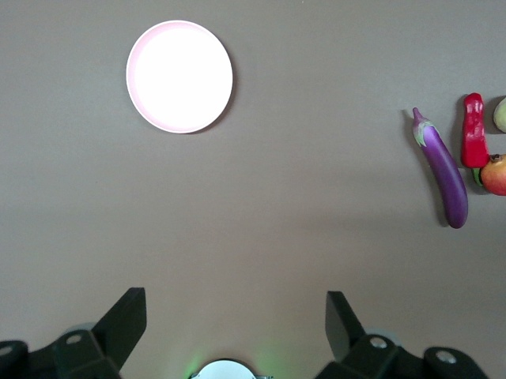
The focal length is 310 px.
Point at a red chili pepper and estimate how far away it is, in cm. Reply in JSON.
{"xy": [475, 157], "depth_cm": 56.4}
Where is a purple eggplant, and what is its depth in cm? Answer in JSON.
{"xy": [451, 183], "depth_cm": 57.3}
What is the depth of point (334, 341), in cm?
13.6
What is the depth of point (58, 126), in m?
0.614
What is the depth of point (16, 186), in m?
0.643
